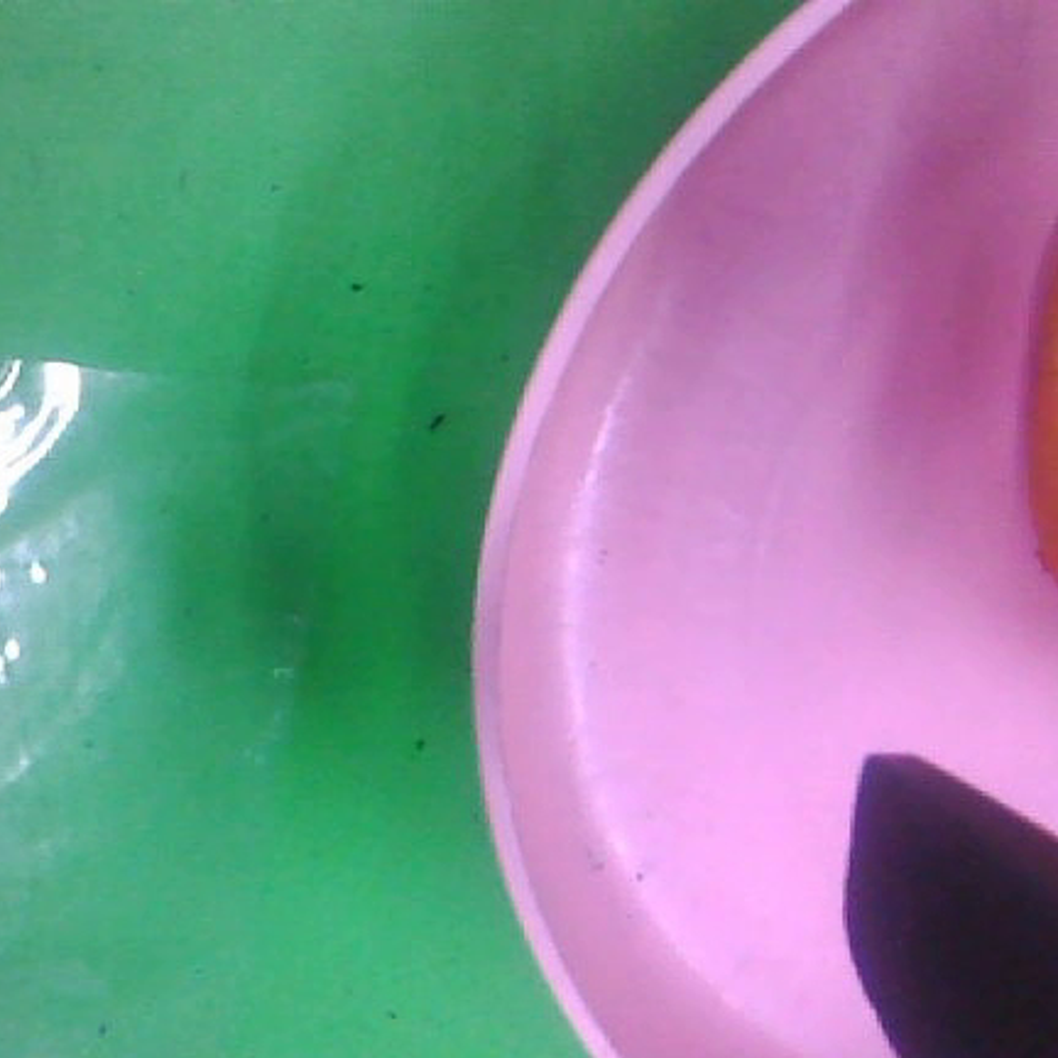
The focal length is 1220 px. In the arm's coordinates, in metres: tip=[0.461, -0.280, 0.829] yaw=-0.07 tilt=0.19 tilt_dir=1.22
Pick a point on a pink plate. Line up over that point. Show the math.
Pink plate: pixel (760, 574)
Going straight down, the gripper lands at: (340, 663)
Offset right in the image ≈ 0.062 m
Offset up in the image ≈ 0.014 m
Image right, in the arm's axes = (cos(yaw), sin(yaw)) = (cos(-0.07), sin(-0.07)) = (0.998, -0.070)
Image up, in the arm's axes = (-sin(yaw), cos(yaw)) = (0.070, 0.998)
Move = offset right × image right + offset up × image up = 0.062 × (0.998, -0.070) + 0.014 × (0.070, 0.998) = (0.063, 0.010) m
New position = tip + move = (0.461, -0.280) + (0.063, 0.010) = (0.524, -0.270) m
Length of the move = √(0.063² + 0.010²) = 0.064 m
Lined up to begin with (within 0.02 m)? 0.064 ≥ 0.02, so no
